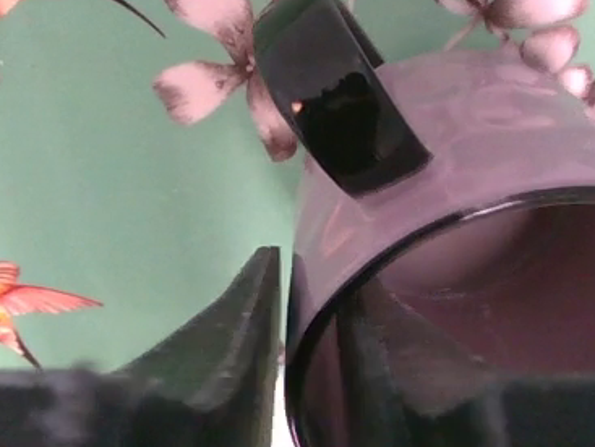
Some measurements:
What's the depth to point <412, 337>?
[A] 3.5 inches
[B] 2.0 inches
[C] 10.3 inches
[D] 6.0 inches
[A] 3.5 inches
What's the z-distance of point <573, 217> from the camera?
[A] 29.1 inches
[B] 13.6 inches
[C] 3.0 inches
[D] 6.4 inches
[D] 6.4 inches
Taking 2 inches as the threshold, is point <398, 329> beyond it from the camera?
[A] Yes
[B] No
[A] Yes
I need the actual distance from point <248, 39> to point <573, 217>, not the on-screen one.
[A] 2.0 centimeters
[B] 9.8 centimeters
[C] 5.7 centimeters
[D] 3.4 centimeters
[B] 9.8 centimeters
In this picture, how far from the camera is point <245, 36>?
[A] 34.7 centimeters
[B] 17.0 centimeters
[B] 17.0 centimeters
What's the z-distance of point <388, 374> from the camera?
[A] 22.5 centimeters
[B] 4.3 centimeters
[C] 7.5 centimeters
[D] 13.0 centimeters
[C] 7.5 centimeters
